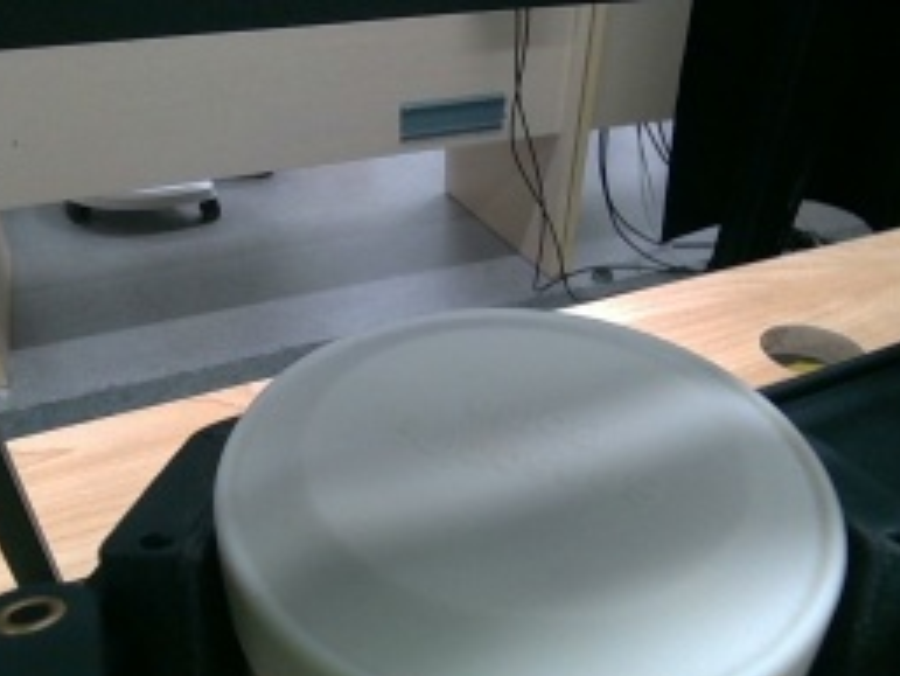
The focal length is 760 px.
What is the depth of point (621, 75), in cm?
168.6
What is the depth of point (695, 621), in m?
0.063
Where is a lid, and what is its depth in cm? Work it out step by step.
Position in the image: (530, 527)
Endpoints: (218, 521), (838, 521)
Apparent span = 838 − 218 = 620 px
Real span ≈ 5.9 cm
Depth = focal length × real span ÷ apparent span = 760 × 5.9 ÷ 620 = 7.2 cm
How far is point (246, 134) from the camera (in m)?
1.488
